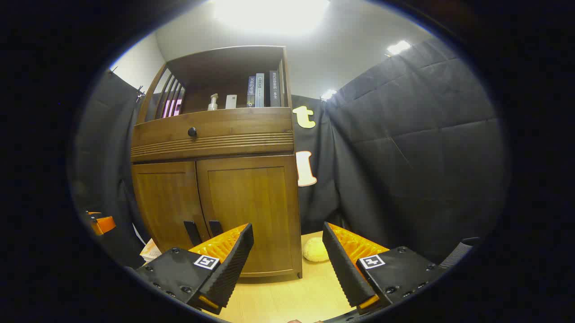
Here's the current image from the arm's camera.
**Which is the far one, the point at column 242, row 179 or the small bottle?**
small bottle

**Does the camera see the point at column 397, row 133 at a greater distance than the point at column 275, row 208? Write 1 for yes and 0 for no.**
1

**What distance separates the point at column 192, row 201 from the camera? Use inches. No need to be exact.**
13

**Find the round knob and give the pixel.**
column 192, row 132

